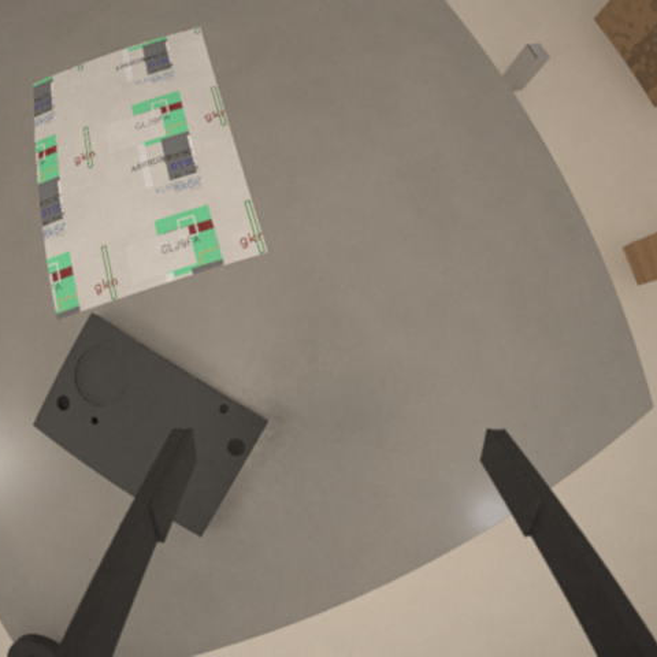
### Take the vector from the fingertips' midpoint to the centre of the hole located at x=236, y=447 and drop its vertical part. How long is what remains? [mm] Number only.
61

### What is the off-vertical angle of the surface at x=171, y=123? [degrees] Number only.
90

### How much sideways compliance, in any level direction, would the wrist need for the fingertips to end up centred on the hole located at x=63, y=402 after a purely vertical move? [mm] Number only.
205

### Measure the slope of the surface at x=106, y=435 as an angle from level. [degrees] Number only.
0

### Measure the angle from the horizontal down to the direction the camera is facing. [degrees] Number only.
80

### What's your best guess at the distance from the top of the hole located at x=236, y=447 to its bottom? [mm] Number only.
11

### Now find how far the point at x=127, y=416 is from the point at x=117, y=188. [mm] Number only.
219

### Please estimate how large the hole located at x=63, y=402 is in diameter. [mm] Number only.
14

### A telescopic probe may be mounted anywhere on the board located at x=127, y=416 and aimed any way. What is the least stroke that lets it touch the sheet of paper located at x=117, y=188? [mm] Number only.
9

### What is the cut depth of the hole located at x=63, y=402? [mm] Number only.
14

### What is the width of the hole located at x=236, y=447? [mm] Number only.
15

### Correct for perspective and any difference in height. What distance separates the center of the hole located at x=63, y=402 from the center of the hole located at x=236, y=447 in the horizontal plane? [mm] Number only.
160

